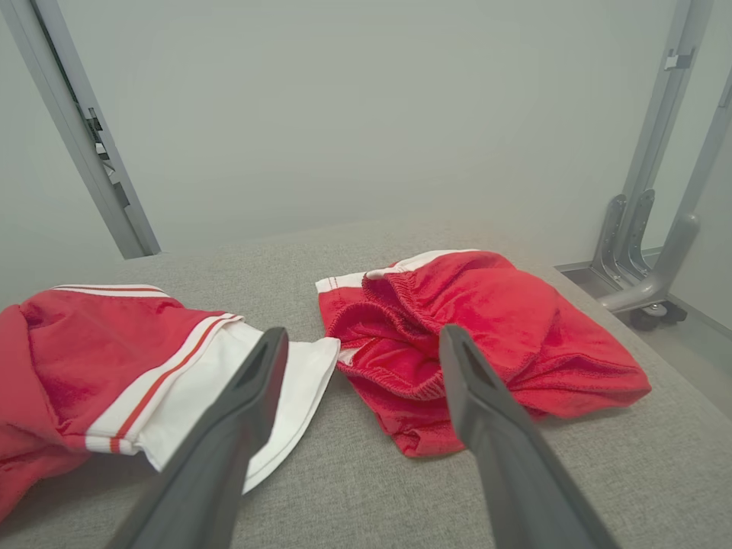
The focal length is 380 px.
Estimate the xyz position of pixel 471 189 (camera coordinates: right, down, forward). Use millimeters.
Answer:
(211, -170, 776)

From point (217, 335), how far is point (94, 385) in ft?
0.28

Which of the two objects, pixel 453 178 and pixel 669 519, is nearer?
pixel 669 519

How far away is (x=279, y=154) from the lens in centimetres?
68.7

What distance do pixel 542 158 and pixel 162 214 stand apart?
741 millimetres

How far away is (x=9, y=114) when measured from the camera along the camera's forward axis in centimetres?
57.4

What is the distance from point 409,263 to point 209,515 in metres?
0.24

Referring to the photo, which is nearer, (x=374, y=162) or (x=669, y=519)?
(x=669, y=519)

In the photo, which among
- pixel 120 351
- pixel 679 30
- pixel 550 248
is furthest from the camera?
pixel 550 248

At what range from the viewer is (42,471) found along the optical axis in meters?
0.16

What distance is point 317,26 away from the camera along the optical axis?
601 millimetres

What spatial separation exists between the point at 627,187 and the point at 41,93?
109.1 cm

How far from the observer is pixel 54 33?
545 millimetres

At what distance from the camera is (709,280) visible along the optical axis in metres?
0.68

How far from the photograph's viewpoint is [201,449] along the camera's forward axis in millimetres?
64

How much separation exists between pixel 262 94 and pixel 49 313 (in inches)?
20.95

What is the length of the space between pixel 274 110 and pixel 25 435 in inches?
23.85

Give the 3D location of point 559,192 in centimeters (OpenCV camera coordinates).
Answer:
(40.4, -17.1, 80.8)

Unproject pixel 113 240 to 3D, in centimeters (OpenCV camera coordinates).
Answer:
(-47.9, -6.5, 70.9)

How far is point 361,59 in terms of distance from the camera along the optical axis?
63.3 centimetres

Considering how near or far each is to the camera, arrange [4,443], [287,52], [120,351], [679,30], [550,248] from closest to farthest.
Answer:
1. [4,443]
2. [120,351]
3. [287,52]
4. [679,30]
5. [550,248]

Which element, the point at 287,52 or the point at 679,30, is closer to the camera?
the point at 287,52

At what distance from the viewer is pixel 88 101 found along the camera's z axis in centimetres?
59.9
